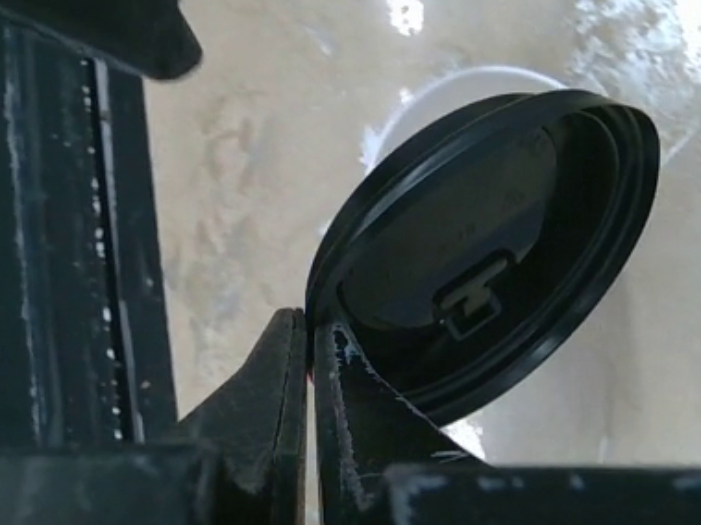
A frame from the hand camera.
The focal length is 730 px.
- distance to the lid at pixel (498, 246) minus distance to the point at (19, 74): -284 mm
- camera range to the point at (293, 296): 390 mm
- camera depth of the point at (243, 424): 87 mm
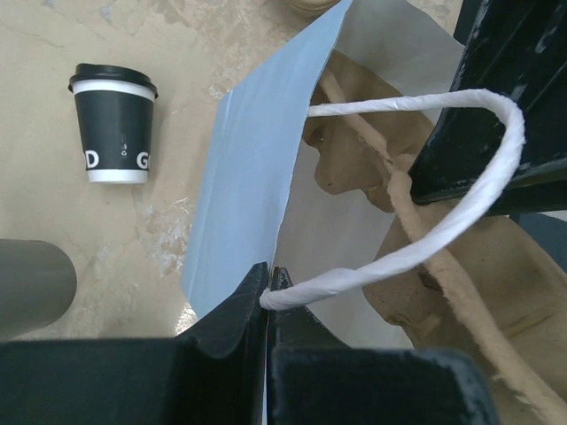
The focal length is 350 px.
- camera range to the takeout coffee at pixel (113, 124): 360 mm
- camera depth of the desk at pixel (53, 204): 416 mm
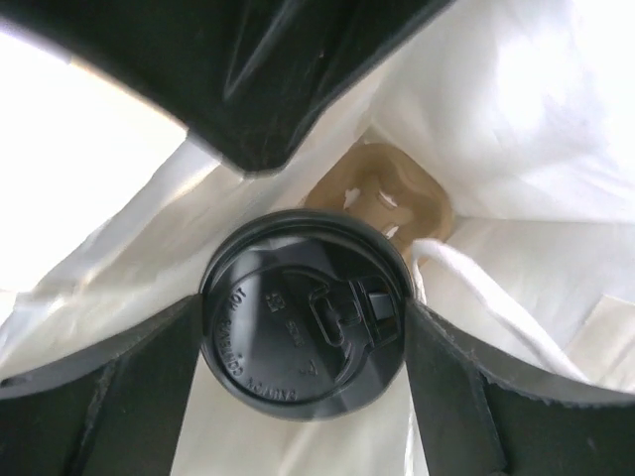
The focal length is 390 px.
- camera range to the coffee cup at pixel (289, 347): 152 mm
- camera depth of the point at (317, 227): 144 mm
